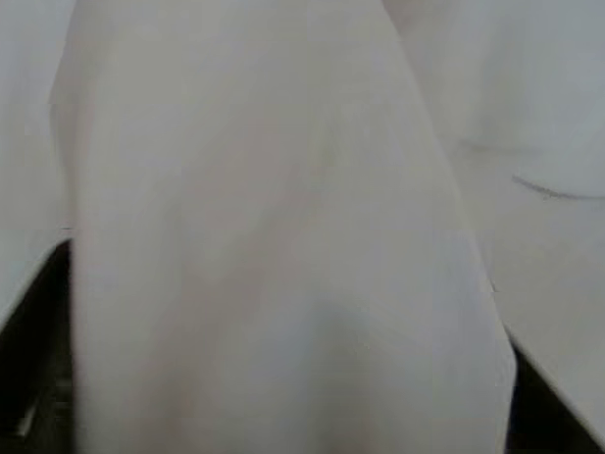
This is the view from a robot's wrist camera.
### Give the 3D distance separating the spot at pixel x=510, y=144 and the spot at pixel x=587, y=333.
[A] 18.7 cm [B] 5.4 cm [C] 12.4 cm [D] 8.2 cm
B

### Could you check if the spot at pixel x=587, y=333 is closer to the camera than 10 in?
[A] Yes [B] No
A

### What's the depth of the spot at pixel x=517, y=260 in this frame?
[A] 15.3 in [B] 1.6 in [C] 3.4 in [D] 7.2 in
D

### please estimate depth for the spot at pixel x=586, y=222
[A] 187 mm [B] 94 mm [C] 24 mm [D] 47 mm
A

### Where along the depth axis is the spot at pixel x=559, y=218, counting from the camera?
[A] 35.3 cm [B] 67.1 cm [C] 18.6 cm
C

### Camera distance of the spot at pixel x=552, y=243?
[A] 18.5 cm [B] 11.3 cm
A

